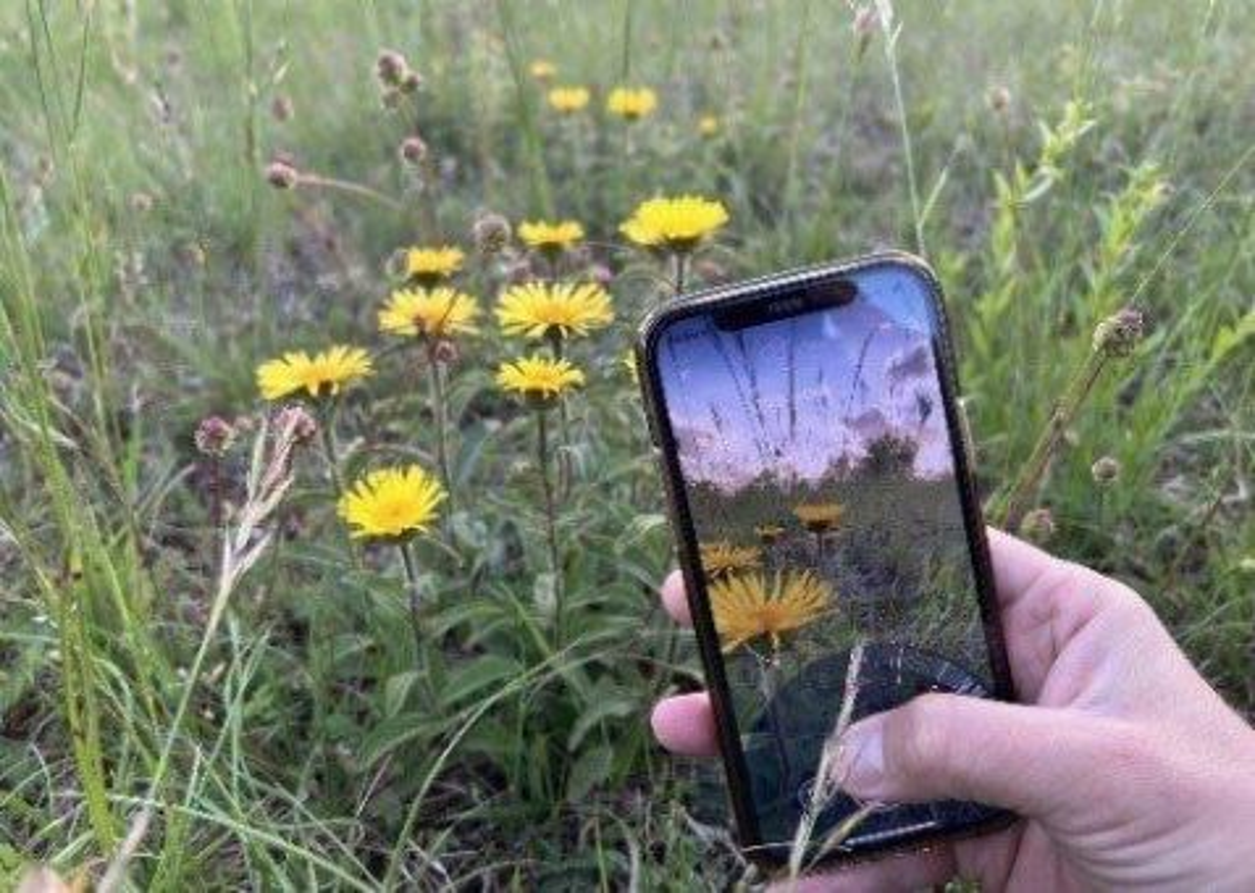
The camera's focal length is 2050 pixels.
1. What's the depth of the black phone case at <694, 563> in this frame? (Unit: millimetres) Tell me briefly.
About 508 mm.
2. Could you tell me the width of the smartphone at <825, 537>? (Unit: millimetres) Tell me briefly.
About 76 mm, judging by the image.
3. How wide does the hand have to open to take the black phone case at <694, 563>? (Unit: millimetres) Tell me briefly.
Just about 74 mm.
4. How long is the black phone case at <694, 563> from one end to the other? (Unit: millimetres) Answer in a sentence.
It's about 145 mm long.
